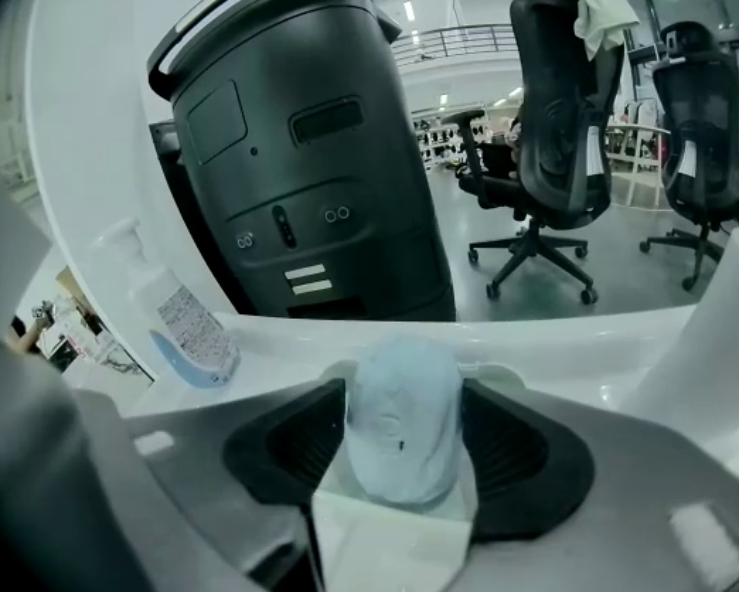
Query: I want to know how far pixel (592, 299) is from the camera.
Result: 59.1 cm
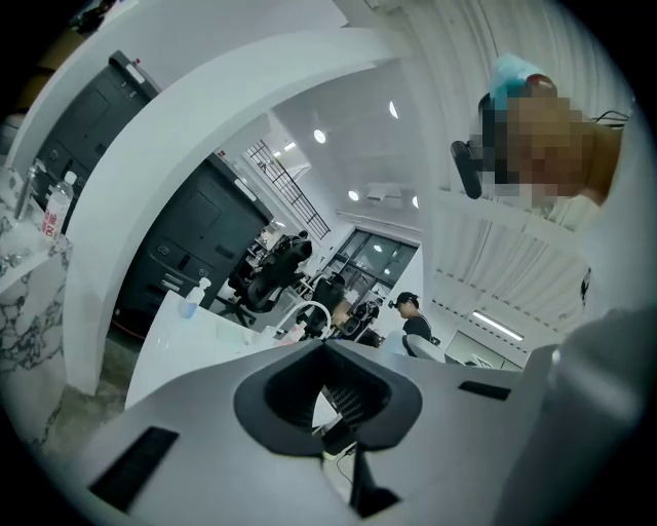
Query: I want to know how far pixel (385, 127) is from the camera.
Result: 310.8 cm
